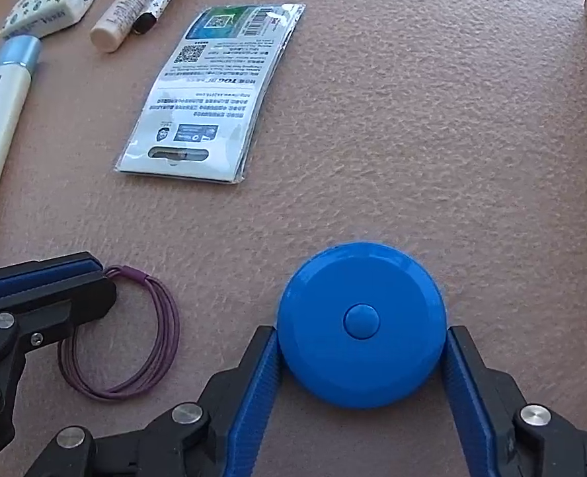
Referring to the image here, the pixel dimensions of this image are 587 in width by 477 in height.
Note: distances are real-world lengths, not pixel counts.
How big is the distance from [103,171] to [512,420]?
18.0 cm

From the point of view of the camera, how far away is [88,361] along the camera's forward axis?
0.140m

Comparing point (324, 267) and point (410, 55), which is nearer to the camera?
point (324, 267)

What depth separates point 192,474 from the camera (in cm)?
6.8

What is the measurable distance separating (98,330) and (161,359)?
0.104 feet

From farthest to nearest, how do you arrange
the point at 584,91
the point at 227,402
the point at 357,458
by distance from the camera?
1. the point at 584,91
2. the point at 357,458
3. the point at 227,402

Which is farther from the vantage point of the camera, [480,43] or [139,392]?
[480,43]

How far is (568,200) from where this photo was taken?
12.8 centimetres

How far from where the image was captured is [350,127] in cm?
15.6

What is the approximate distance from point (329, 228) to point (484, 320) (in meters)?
0.061

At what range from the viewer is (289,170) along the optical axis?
0.153m

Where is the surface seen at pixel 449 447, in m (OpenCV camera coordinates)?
(0.046, 0.065, 0.108)

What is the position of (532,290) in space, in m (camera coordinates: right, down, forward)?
(0.080, 0.018, 0.120)

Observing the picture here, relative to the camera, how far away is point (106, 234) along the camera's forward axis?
0.159 m

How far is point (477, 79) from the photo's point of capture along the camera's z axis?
15.5cm

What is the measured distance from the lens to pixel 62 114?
0.195 m

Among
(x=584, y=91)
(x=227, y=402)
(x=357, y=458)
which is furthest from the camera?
(x=584, y=91)

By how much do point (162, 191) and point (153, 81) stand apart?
6.8cm

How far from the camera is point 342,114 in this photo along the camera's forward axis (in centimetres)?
15.9

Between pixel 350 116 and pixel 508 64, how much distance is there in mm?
80

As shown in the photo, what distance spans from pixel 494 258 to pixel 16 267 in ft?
0.557

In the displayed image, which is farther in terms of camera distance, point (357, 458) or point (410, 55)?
point (410, 55)

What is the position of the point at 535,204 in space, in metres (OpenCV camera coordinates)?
(0.088, -0.012, 0.130)
